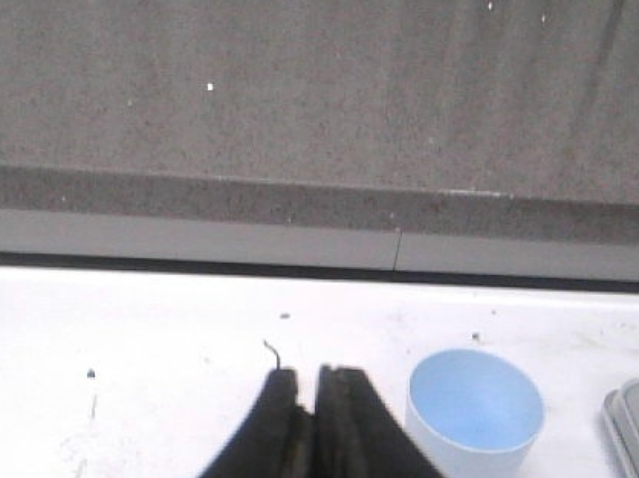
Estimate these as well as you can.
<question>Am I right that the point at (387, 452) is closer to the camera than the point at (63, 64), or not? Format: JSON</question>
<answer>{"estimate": true}</answer>
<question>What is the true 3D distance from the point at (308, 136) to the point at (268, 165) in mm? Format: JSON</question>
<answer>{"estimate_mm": 59}</answer>
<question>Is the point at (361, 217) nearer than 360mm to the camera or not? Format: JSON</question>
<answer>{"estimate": false}</answer>
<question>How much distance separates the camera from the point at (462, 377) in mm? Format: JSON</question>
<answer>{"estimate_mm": 448}</answer>
